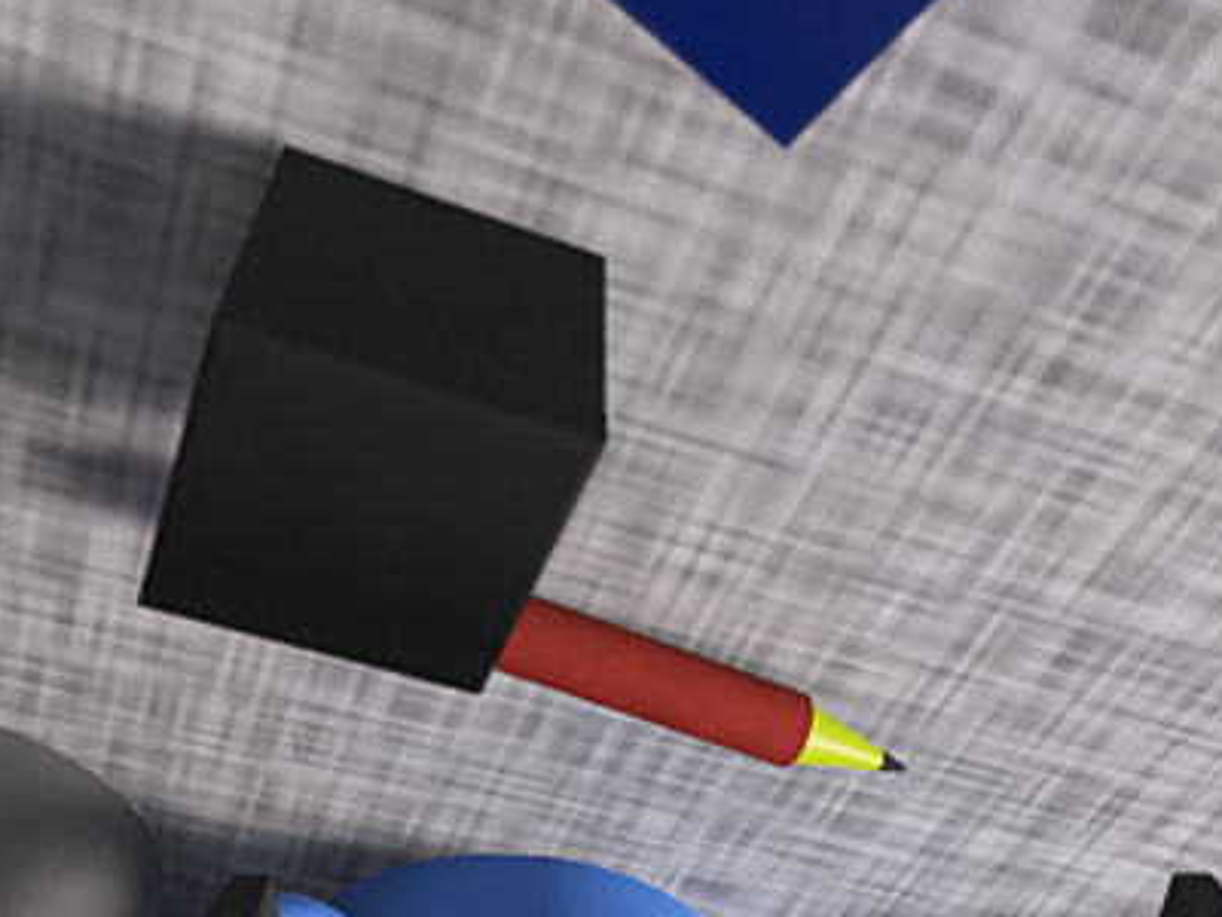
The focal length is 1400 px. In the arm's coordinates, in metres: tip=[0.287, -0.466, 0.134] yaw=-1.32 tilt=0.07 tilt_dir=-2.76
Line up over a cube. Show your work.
Cube: pixel (383, 426)
Going straight down, the gripper lands at: (694, 550)
Offset right in the picture ≈ -0.031 m
Offset up in the picture ≈ 0.048 m
Picture right, in the arm's axes = (cos(yaw), sin(yaw)) = (cos(-1.32), sin(-1.32)) = (0.248, -0.969)
Picture up, in the arm's axes = (-sin(yaw), cos(yaw)) = (0.969, 0.248)
Move = offset right * picture right + offset up * picture up = -0.031 * (0.248, -0.969) + 0.048 * (0.969, 0.248) = (0.039, 0.042) m
New position = tip + move = (0.287, -0.466) + (0.039, 0.042) = (0.326, -0.424) m
Distance to move = sqrt(0.039^2 + 0.042^2) = 0.057 m
Lined up to begin with (within 0.02 m)? 0.057 >= 0.02, so no
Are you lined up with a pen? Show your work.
Pen: pixel (679, 692)
Going straight down, the gripper lands at: (694, 550)
Offset right in the picture ≈ -0.002 m
Offset up in the picture ≈ -0.016 m
Picture right, in the arm's axes = (cos(yaw), sin(yaw)) = (cos(-1.32), sin(-1.32)) = (0.248, -0.969)
Picture up, in the arm's axes = (-sin(yaw), cos(yaw)) = (0.969, 0.248)
Move = offset right * picture right + offset up * picture up = -0.002 * (0.248, -0.969) + (-0.016) * (0.969, 0.248) = (-0.016, -0.002) m
New position = tip + move = (0.287, -0.466) + (-0.016, -0.002) = (0.271, -0.468) m
Distance to move = sqrt((-0.016)^2 + (-0.002)^2) = 0.016 m
Lined up (within 0.02 m)? 0.016 < 0.02, so yes
